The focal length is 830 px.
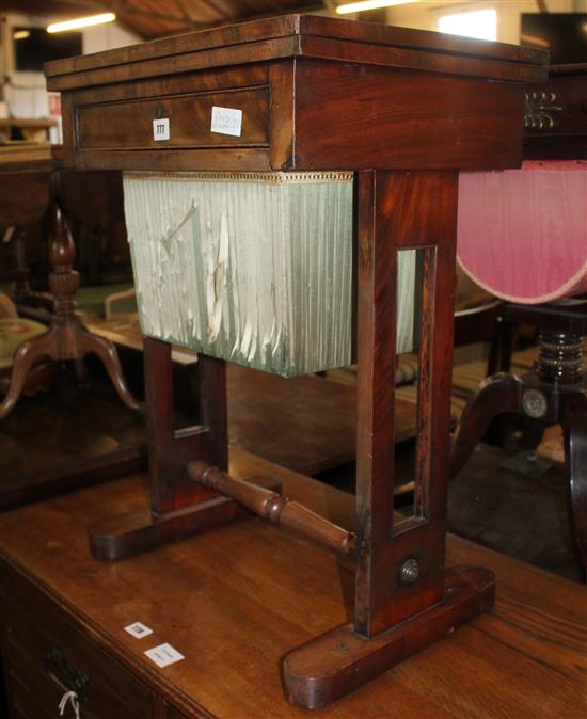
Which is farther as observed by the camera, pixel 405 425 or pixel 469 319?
pixel 469 319

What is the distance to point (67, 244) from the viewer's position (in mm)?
2156

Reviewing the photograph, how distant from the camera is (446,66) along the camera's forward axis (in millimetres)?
924

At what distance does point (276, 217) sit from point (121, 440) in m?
1.00

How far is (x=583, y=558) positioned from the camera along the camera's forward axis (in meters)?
1.36

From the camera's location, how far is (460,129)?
98 cm

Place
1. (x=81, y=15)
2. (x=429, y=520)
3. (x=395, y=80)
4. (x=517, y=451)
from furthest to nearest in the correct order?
1. (x=81, y=15)
2. (x=517, y=451)
3. (x=429, y=520)
4. (x=395, y=80)

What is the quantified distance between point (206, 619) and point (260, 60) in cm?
76

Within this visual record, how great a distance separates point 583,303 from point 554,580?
0.56m

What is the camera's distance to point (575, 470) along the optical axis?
1425 millimetres

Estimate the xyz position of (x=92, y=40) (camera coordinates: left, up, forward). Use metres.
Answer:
(2.56, 4.06, 10.55)

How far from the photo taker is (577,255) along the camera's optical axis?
1.33 metres

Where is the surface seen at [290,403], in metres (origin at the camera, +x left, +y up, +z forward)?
(0.01, -0.13, 2.38)

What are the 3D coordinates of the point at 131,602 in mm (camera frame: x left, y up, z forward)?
(239, -359, 1228)

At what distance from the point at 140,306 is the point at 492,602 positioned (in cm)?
69

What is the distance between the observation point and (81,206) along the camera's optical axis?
206 cm

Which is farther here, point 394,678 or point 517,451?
point 517,451

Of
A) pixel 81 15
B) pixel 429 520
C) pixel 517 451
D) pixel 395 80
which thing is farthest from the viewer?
pixel 81 15

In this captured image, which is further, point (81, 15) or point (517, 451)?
point (81, 15)

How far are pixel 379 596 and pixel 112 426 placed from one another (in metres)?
1.10

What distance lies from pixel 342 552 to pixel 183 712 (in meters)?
0.29

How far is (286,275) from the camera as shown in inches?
39.5

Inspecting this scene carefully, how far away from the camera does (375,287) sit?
930mm
